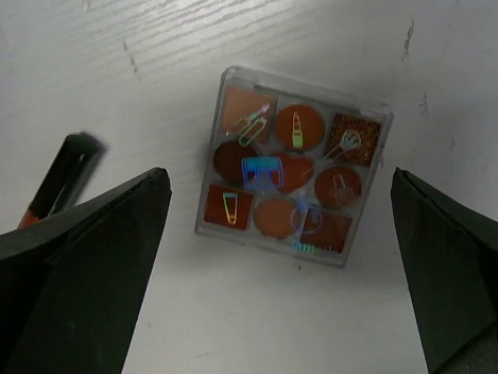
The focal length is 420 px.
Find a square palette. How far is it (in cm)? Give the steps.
Pixel: (295, 148)
Endpoints: (210, 147), (369, 187)
Size in pixels = √((369 - 210)² + (187 - 147)²) = 164 px
Real size ≈ 6.6 cm
Depth = focal length × real size / size in pixels = 420 × 6.6 / 164 = 16.9 cm
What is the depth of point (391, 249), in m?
0.182
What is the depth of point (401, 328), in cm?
19.4
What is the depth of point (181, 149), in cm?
17.3
